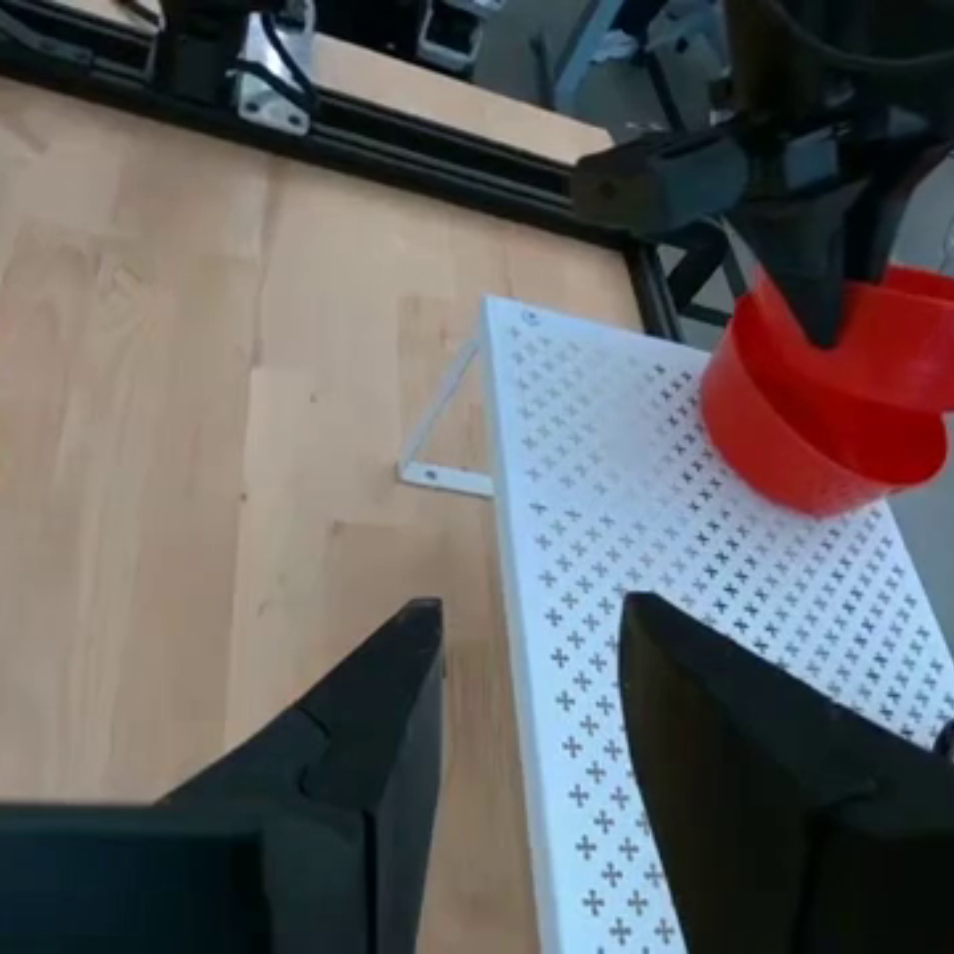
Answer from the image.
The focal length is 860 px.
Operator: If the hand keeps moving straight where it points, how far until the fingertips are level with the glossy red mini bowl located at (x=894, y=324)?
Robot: 230 mm
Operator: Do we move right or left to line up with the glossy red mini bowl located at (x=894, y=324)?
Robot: right
